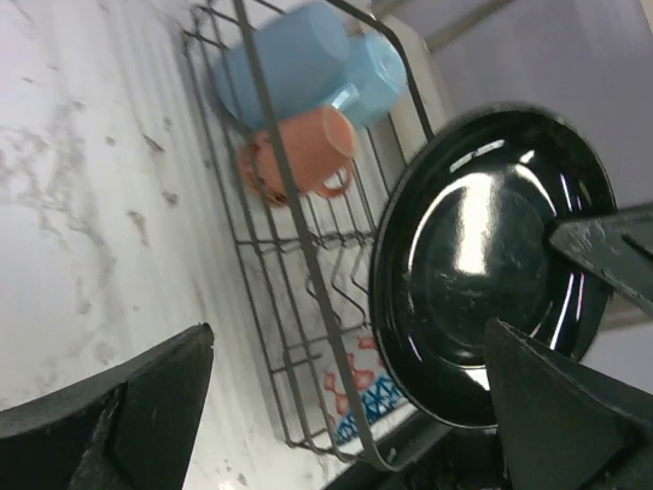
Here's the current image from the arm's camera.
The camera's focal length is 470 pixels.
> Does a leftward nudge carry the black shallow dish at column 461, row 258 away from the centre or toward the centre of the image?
toward the centre
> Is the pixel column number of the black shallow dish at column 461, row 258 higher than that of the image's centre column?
yes
